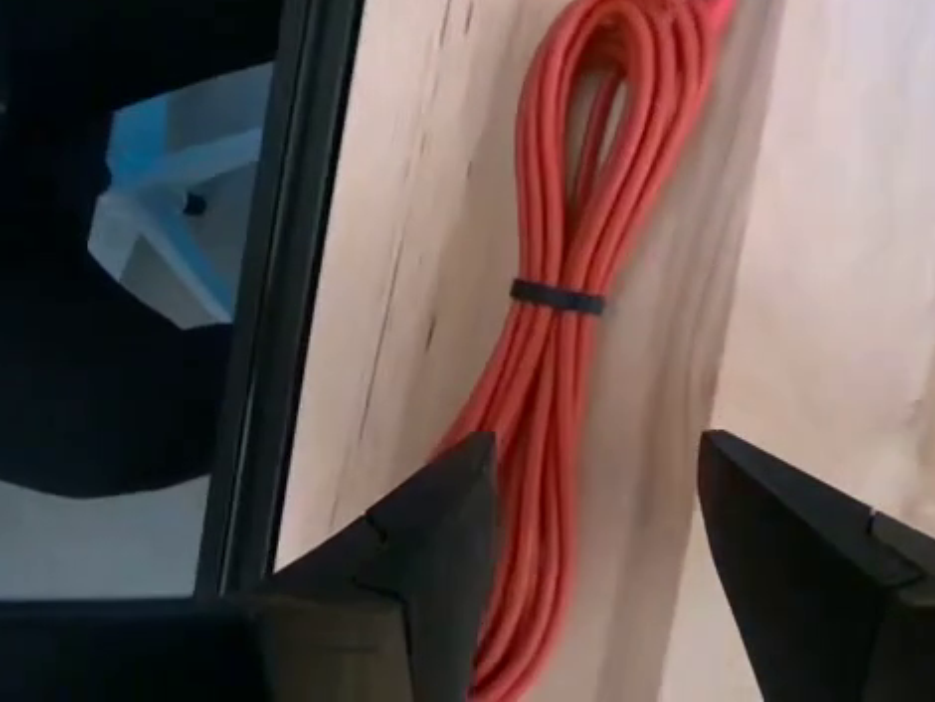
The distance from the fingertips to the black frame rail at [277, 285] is 8.9 centimeters.
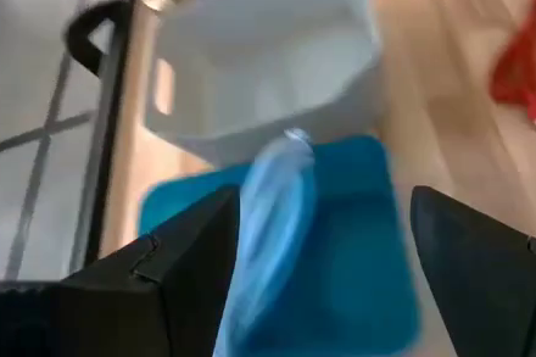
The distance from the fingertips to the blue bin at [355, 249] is 18.9 centimeters.
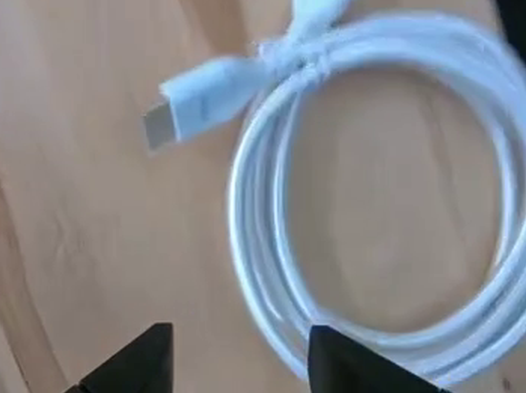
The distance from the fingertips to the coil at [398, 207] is 12.4 centimeters.
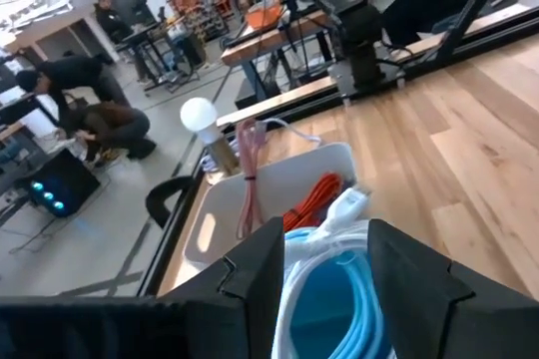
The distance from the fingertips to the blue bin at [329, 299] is 18.6 centimeters.
